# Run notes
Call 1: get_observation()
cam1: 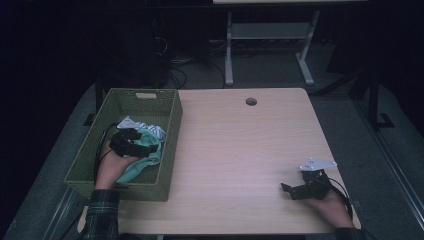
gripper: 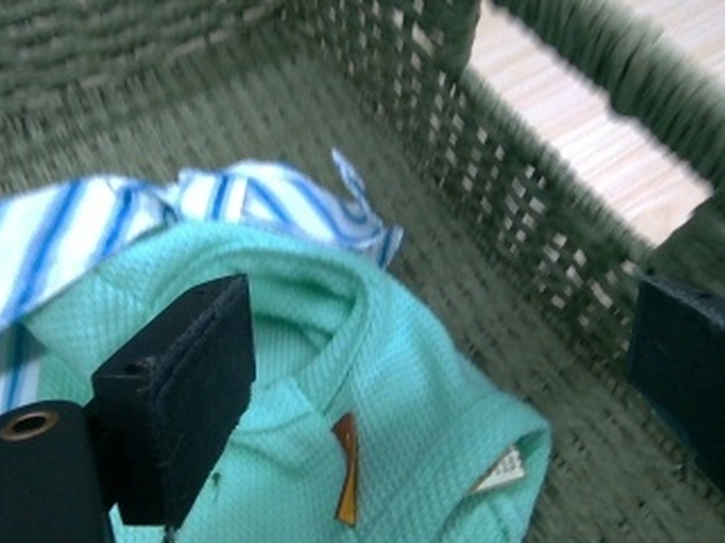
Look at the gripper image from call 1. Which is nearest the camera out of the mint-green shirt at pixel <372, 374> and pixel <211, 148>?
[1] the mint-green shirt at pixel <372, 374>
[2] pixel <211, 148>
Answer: [1] the mint-green shirt at pixel <372, 374>
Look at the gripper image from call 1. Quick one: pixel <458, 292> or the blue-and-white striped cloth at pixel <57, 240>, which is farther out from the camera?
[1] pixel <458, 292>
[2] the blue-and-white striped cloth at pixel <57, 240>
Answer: [1] pixel <458, 292>
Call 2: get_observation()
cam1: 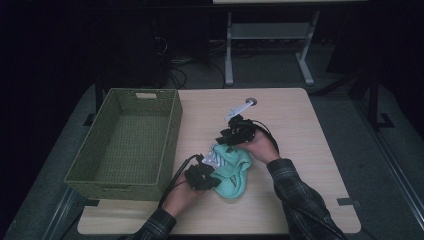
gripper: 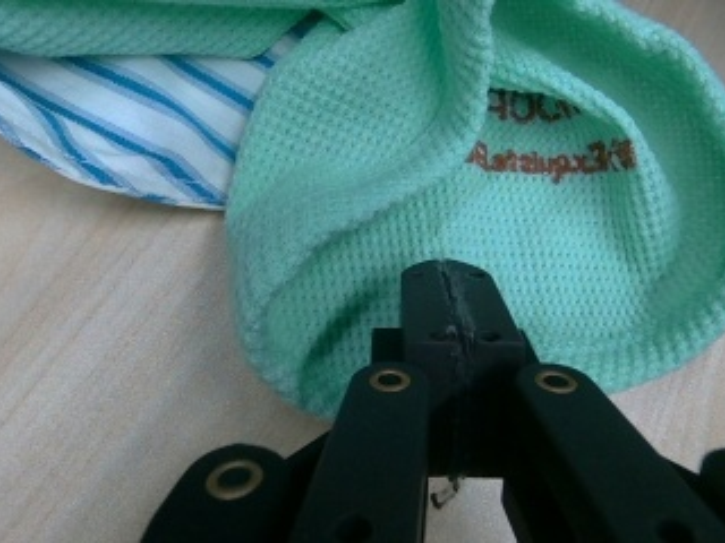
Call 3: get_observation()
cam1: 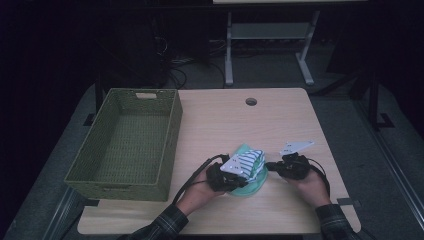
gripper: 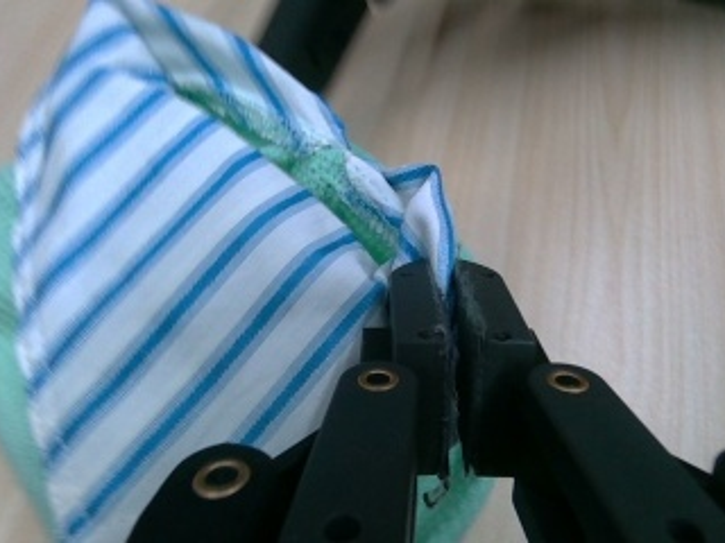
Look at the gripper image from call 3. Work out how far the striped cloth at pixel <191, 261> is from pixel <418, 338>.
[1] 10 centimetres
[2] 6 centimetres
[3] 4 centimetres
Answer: [2] 6 centimetres
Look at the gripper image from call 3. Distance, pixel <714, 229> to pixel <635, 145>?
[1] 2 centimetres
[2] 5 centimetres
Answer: [2] 5 centimetres
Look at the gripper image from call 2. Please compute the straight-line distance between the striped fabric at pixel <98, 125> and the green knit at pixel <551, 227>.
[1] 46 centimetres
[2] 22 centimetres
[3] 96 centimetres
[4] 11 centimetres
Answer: [4] 11 centimetres
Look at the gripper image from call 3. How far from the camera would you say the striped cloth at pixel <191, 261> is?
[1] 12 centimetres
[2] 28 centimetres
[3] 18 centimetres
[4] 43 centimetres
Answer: [1] 12 centimetres
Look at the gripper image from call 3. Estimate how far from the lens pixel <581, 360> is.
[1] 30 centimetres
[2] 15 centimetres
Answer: [2] 15 centimetres
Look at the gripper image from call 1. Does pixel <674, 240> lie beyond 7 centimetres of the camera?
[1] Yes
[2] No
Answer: [1] Yes
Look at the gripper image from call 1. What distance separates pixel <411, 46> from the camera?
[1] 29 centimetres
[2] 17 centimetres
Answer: [2] 17 centimetres
